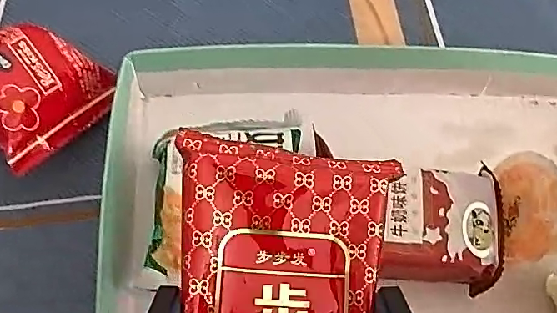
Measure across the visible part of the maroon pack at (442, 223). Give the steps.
Actual size ≈ 4.2 cm
Edges: (442, 170), (442, 282)
Size in the image = 282 - 170 = 112 px
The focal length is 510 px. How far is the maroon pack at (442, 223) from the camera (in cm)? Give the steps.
Distance from the camera = focal length × actual size / size in the image = 510 × 4.2 / 112 = 19.1 cm
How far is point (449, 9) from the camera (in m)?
0.261
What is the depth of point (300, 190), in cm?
12.4
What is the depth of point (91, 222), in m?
0.201
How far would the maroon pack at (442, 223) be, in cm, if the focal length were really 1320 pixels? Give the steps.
Distance from the camera = focal length × actual size / size in the image = 1320 × 4.2 / 112 = 49.5 cm
